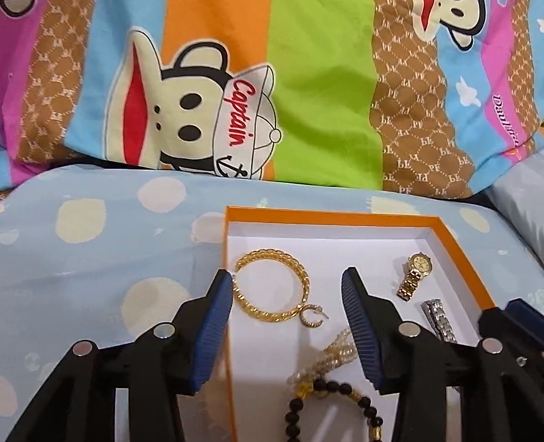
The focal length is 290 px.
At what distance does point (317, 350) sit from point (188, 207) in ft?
0.53

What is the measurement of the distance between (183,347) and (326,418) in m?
0.12

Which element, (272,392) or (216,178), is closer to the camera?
(272,392)

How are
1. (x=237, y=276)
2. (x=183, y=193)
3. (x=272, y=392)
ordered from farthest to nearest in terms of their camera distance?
(x=183, y=193)
(x=237, y=276)
(x=272, y=392)

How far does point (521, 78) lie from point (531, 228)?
42.7 centimetres

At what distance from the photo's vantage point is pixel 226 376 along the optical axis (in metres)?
0.14

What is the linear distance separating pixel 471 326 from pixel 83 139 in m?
0.45

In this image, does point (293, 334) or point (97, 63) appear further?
point (97, 63)

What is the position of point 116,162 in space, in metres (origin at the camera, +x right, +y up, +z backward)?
(-0.188, 0.067, -0.308)

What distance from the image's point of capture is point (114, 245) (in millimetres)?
207

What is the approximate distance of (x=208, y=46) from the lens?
0.29 m

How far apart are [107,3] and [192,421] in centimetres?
42.4

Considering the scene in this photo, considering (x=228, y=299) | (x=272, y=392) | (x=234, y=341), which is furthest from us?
(x=234, y=341)

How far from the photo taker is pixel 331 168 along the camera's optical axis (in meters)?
0.36

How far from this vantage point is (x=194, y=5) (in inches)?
10.36

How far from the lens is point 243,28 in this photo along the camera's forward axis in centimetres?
29.4

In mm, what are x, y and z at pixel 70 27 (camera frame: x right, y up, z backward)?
(-290, 263, -264)

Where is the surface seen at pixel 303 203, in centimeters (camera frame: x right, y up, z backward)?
(3.1, 1.7, -28.2)

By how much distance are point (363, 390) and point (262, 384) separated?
0.212ft

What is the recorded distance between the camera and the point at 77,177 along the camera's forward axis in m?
0.26

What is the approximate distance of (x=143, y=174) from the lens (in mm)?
277

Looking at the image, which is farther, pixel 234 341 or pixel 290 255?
pixel 290 255

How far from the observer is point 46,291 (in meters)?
0.16
